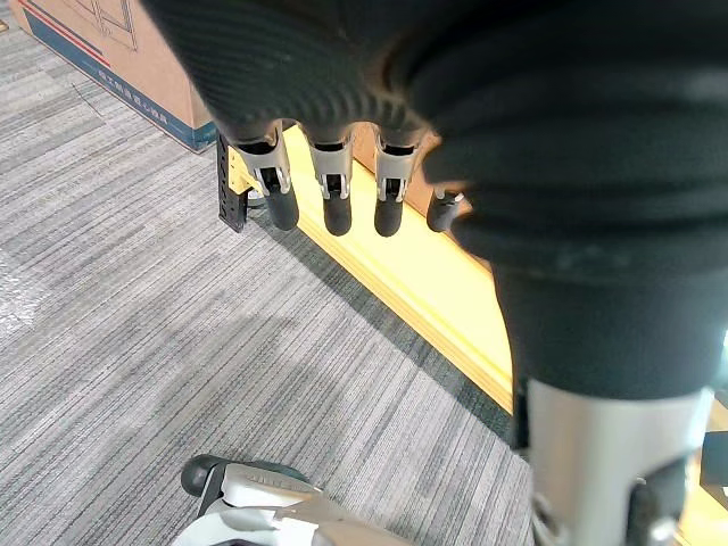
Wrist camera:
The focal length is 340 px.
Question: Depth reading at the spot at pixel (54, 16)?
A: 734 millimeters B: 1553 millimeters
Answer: A

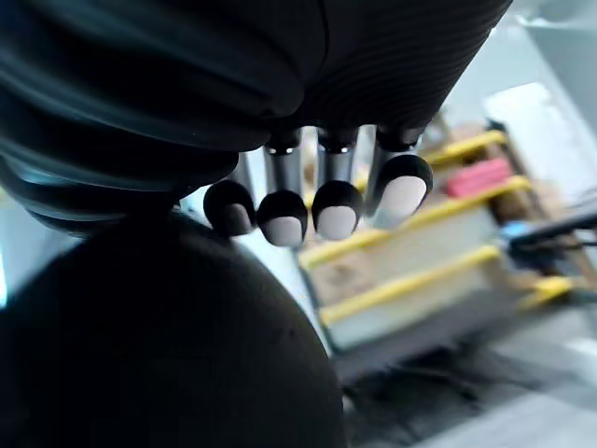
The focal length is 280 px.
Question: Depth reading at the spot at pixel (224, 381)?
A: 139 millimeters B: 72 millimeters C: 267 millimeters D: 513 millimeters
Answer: B

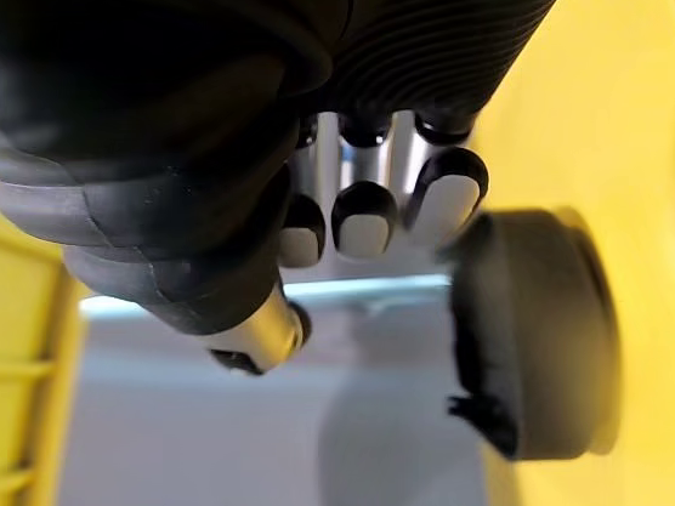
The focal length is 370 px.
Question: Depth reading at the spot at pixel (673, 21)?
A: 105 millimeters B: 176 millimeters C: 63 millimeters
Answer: B

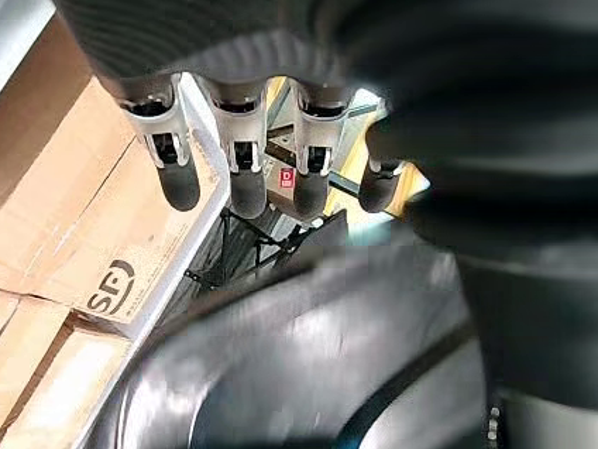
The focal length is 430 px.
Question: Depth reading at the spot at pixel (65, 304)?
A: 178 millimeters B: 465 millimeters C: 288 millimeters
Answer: B

